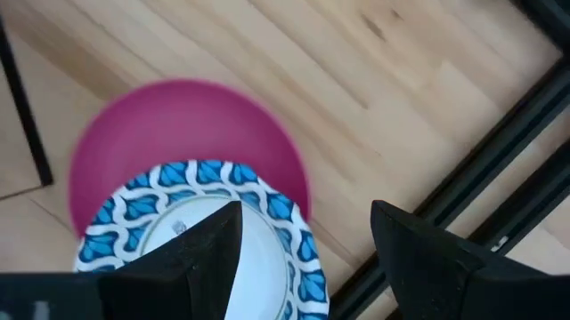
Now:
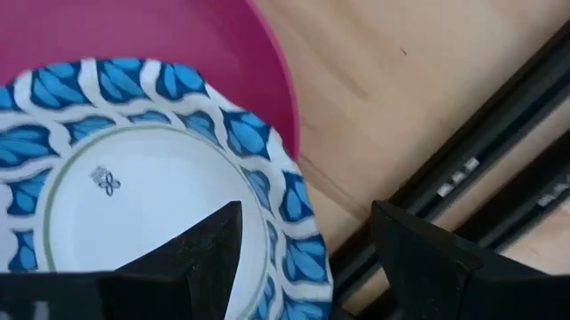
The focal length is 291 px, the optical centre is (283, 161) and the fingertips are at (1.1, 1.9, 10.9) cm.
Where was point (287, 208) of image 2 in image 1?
[302, 253]
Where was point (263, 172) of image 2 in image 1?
[288, 230]
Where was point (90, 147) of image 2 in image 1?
[176, 208]
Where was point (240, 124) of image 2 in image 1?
[276, 200]
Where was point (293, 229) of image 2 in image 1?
[305, 266]
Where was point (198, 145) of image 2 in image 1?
[244, 210]
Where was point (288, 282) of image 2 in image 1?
[301, 301]
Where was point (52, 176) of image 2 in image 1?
[150, 226]
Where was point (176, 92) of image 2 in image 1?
[240, 180]
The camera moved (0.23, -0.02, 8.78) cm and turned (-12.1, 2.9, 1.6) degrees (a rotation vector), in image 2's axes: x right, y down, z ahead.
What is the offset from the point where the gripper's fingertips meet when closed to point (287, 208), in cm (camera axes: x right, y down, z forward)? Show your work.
In image 1: (302, 253)
Lens distortion: small, but the point shifts too little to triangulate reliably
Depth by eye ≈ 12.3 cm
Right of the camera = (x − centre x) × depth ÷ focal length = (287 − 283) × 12.3 ÷ 291 = 0.2 cm
Down from the camera = (y − centre y) × depth ÷ focal length = (208 − 161) × 12.3 ÷ 291 = 2.0 cm
From the fingertips = (right, down, depth) − fingertips = (0.2, 2.0, 12.3) − (1.1, 1.9, 10.9) = (-0.9, 0.1, 1.4) cm
Between the fingers? maybe
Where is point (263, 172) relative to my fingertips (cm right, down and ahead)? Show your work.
In image 1: (288, 230)
Lens distortion: small
Corrected for the turn = (288, 230) rotated by (12.1, -2.9, -1.6) degrees = (274, 167)
Disparity in x = 274 − 263 = 11 px
Pixels from centre = 274 − 283 = -9 px
Depth = (focal length × move right − pixels from centre × move ahead) ÷ disparity = (291 × 0.23 − (-9) × 8.78) ÷ 11 = (66.93 − (-79.02)) ÷ 11 = 145.95 ÷ 11 = 13.3 cm
Right of the camera = (x − centre x) × depth ÷ focal length = (263 − 283) × 13.3 ÷ 291 = -0.9 cm
Down from the camera = (y − centre y) × depth ÷ focal length = (172 − 161) × 13.3 ÷ 291 = 0.5 cm
From the fingertips = (right, down, depth) − fingertips = (-0.9, 0.5, 13.3) − (1.1, 1.9, 10.9) = (-2.0, -1.4, 2.4) cm
Between the fingers? no
